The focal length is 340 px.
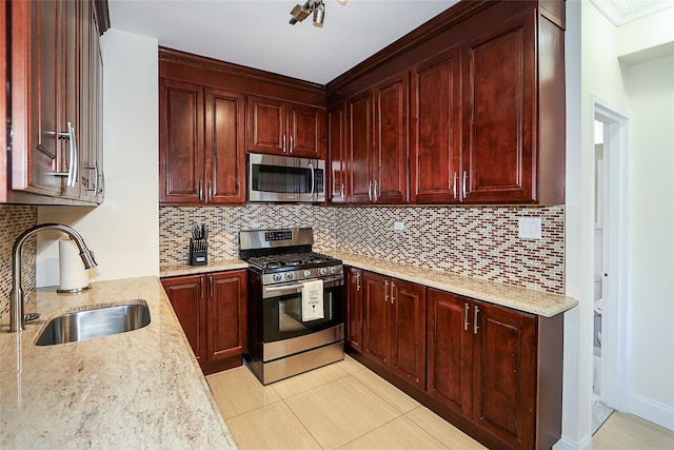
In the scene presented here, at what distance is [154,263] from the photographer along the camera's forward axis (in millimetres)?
2520

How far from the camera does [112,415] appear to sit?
2.72ft

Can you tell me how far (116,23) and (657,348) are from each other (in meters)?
4.22

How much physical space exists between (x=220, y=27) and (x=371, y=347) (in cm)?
270

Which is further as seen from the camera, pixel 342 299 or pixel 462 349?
pixel 342 299

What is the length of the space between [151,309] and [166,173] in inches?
54.8

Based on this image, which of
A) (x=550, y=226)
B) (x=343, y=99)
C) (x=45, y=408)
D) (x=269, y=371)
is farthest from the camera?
(x=343, y=99)

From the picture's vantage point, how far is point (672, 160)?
7.20 feet

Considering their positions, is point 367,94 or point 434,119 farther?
point 367,94

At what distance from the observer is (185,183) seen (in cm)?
282

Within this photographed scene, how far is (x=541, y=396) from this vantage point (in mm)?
1786

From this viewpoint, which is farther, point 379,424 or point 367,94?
point 367,94

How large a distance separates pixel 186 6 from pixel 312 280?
6.99ft

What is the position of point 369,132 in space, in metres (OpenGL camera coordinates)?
(0.28, 0.81, -3.00)

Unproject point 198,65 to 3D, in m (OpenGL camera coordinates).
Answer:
(-1.16, 1.33, -2.85)

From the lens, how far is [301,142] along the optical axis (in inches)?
134

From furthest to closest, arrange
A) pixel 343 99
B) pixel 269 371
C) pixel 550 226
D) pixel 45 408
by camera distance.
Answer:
1. pixel 343 99
2. pixel 269 371
3. pixel 550 226
4. pixel 45 408

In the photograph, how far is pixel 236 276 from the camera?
2936mm

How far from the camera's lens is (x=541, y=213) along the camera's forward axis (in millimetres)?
2082

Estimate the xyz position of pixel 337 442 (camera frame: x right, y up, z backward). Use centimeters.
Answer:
(0, -132, -208)

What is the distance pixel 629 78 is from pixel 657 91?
20cm

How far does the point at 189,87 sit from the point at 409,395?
9.86 feet

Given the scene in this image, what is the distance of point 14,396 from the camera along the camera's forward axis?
91cm
